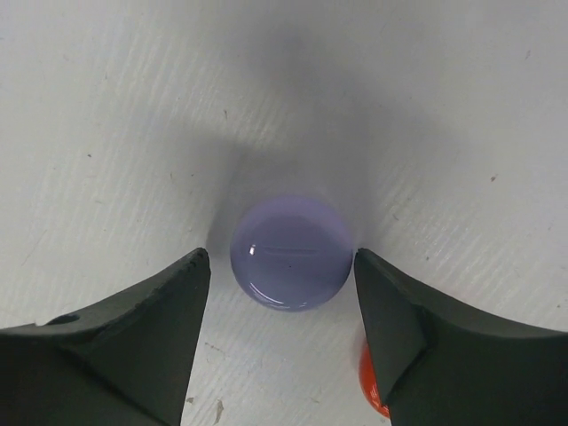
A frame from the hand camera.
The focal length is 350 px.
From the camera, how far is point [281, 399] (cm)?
Point [281, 399] sits about 18 centimeters away.
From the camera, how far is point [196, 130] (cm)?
Point [196, 130] sits about 14 centimeters away.
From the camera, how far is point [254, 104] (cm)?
Point [254, 104] sits about 14 centimeters away.
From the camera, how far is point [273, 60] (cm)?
Point [273, 60] sits about 13 centimeters away.
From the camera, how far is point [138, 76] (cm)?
Point [138, 76] sits about 13 centimeters away.
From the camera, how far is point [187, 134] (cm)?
Point [187, 134] sits about 14 centimeters away.
